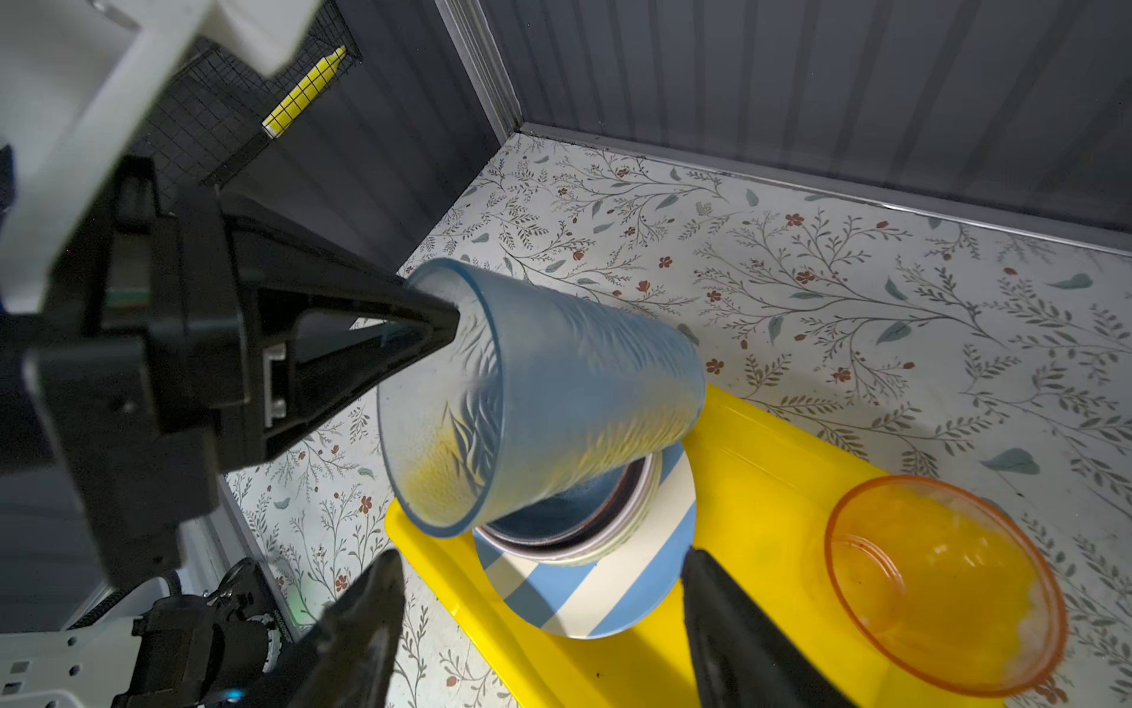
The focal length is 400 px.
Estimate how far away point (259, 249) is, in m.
0.104
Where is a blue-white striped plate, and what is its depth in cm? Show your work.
Pixel: (591, 600)
Edges: (504, 600), (694, 517)
Size in pixels = √((694 - 504)² + (600 - 517)²) = 207 px
Real size ≈ 16.6 cm
Depth = focal length · real size / size in pixels = 400 · 16.6 / 207 = 32.1 cm
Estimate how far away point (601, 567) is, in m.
0.318
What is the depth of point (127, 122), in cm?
7.0
